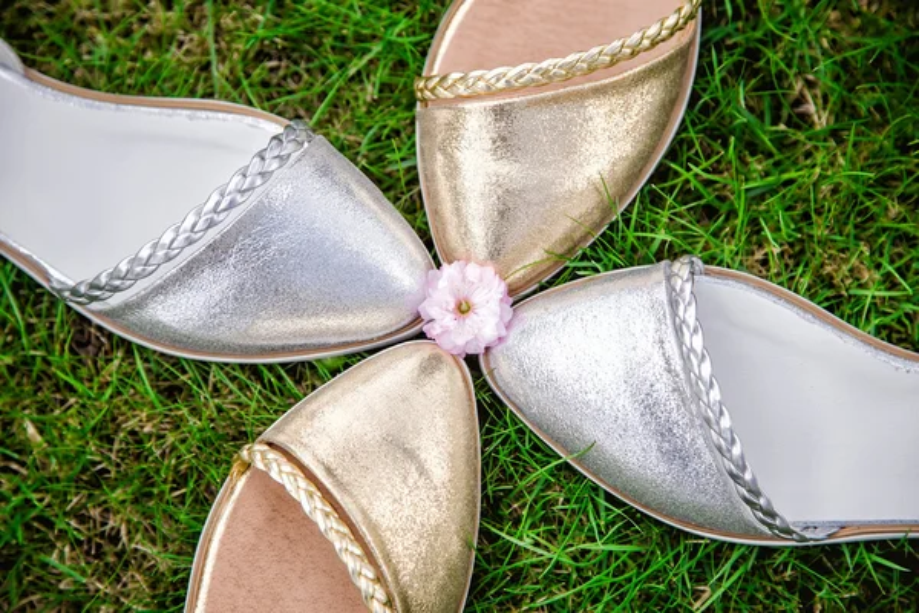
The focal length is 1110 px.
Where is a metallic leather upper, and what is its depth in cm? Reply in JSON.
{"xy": [290, 272], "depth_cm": 35.6}
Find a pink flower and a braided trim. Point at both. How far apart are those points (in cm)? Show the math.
Pink flower: pixel (466, 308), depth ≈ 35.8 cm
Braided trim: pixel (717, 409), depth ≈ 33.1 cm
Gap across the image ≈ 8.0 cm
Depth gap = 35.8 − 33.1 = 2.7 cm
Straight-line distance = √(gap across the image² + depth gap²) = √(8.0² + 2.7²) = 8.4 cm
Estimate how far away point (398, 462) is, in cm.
34.6
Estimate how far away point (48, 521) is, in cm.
40.2
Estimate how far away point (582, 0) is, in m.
0.38
